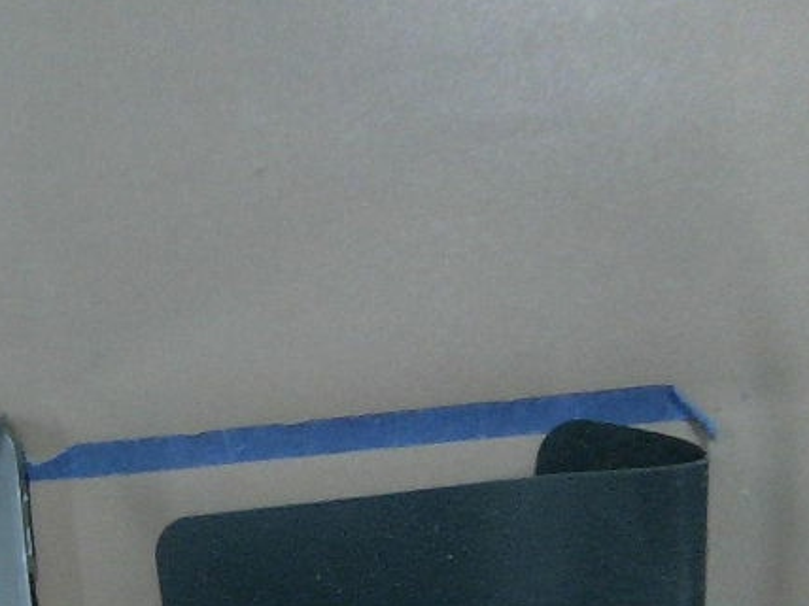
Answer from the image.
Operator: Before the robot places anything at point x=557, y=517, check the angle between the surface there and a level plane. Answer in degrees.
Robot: About 24°
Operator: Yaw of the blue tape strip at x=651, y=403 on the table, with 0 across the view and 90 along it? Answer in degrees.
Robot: About 5°
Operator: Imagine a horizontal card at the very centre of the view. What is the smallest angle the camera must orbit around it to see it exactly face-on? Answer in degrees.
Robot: About 4°
